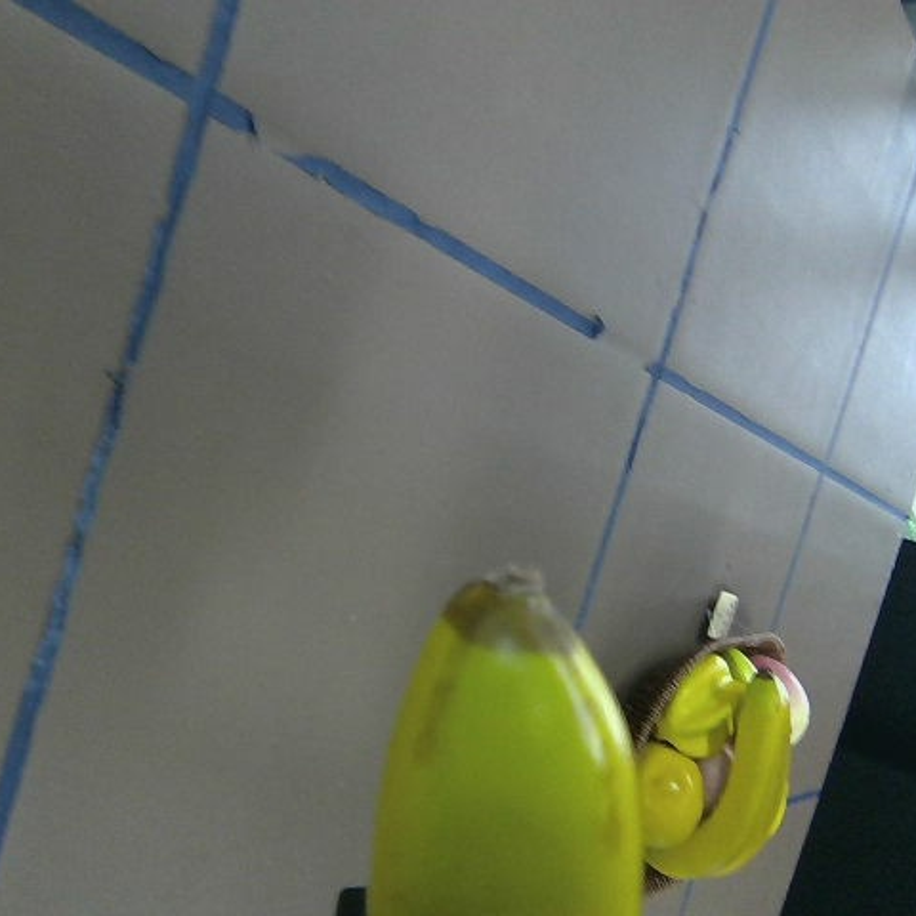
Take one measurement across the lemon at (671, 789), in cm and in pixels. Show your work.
Actual span ≈ 7.2 cm
Opposite edges: (668, 747), (675, 844)
Apparent span = √((675 - 668)² + (844 - 747)²) = 97 px
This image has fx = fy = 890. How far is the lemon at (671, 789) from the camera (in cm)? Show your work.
Depth = focal length · actual span / apparent span = 890 · 7.2 / 97 = 66.1 cm
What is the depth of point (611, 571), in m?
0.66
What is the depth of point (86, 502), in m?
0.34
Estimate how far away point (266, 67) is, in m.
0.35
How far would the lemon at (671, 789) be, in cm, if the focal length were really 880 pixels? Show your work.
Depth = focal length · actual span / apparent span = 880 · 7.2 / 97 = 65.3 cm
